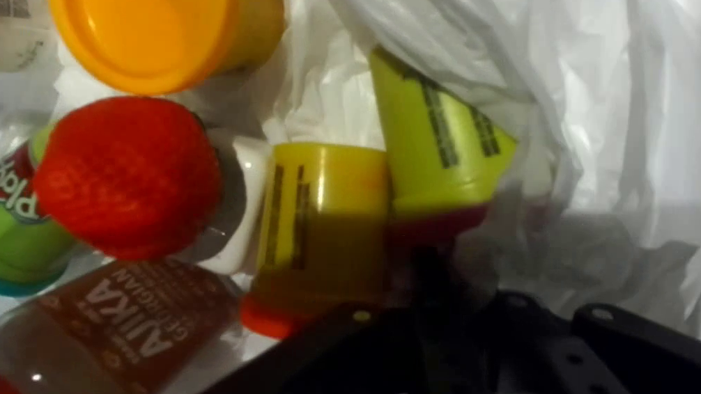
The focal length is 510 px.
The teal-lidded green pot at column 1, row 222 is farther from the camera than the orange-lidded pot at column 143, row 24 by 3.7 cm.
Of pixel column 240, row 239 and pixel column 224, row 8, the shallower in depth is pixel column 224, row 8.
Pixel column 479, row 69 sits 13.6 cm from the camera.
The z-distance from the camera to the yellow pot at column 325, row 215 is 15.0 cm.
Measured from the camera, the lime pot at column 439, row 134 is 14.6 cm away.
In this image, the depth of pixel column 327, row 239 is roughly 15.0 cm.
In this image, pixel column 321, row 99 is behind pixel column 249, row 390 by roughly 8.1 cm.
